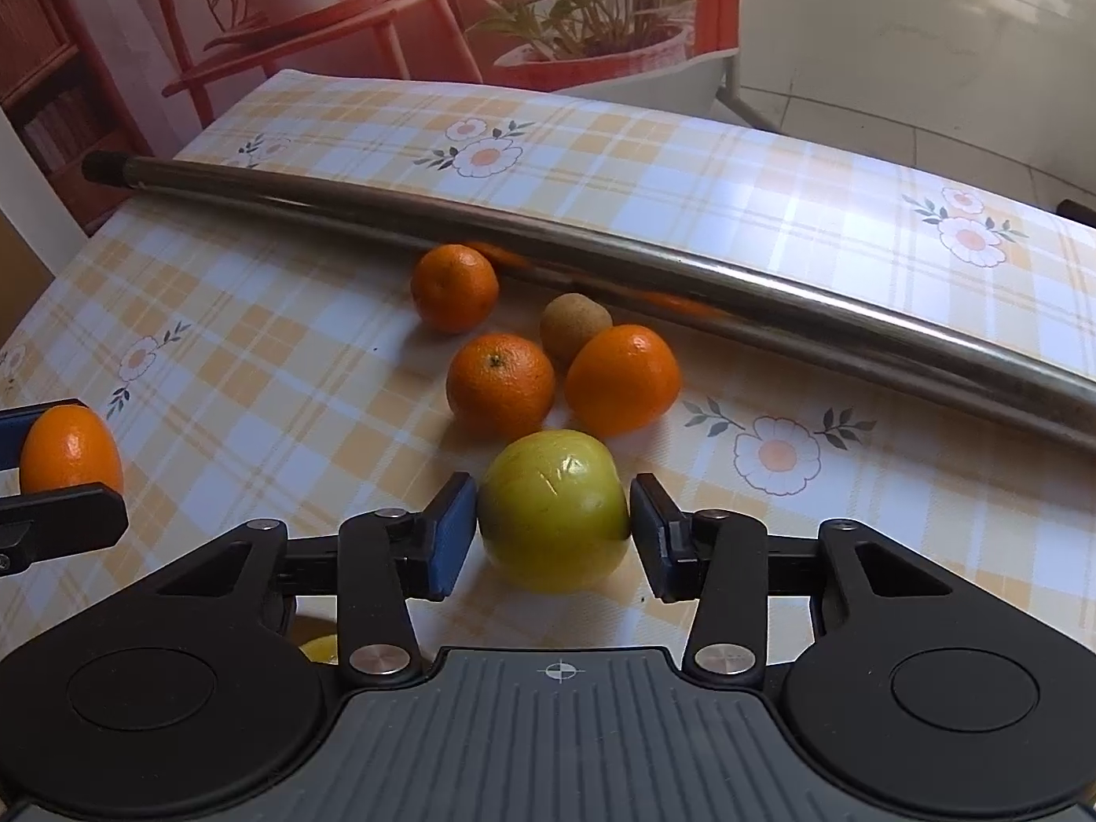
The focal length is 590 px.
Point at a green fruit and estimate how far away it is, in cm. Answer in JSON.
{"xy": [551, 511], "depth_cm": 13.2}
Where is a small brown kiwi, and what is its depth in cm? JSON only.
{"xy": [573, 320], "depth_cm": 20.8}
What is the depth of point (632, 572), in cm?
17.3
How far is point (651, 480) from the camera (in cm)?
13.5
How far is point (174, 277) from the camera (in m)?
0.303
